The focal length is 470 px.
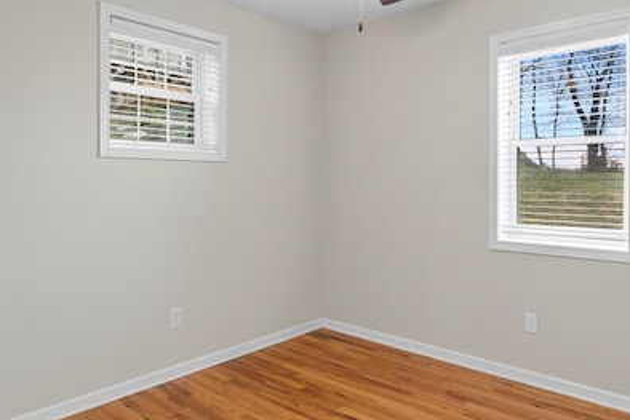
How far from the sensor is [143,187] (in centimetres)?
319

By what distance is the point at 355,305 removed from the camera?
4.15 meters

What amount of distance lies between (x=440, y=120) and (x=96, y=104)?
7.63 ft

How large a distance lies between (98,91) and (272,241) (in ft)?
5.70

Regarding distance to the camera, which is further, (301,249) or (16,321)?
(301,249)

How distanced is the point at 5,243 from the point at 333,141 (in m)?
2.54

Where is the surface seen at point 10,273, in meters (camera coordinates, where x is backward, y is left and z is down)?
(-2.70, 1.61, 0.33)

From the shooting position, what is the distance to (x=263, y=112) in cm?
386

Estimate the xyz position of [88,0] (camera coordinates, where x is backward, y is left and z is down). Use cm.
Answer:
(-288, 133, -125)

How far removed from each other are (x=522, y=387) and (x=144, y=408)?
2.35 metres

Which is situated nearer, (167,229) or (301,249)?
(167,229)

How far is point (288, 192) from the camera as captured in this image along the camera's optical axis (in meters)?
4.12

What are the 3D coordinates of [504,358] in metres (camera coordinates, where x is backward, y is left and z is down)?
(-3.19, -1.31, 1.02)

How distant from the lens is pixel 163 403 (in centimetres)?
302

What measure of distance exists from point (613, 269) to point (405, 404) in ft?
4.88

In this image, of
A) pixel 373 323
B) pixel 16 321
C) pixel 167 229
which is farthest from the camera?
pixel 373 323

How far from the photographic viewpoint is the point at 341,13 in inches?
146

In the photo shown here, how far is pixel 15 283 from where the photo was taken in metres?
2.71

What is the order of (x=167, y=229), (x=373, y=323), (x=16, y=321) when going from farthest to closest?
1. (x=373, y=323)
2. (x=167, y=229)
3. (x=16, y=321)

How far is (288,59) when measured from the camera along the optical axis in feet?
13.2

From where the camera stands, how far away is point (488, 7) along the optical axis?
3139 mm

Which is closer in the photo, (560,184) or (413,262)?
(560,184)

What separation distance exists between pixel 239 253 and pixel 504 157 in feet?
6.96
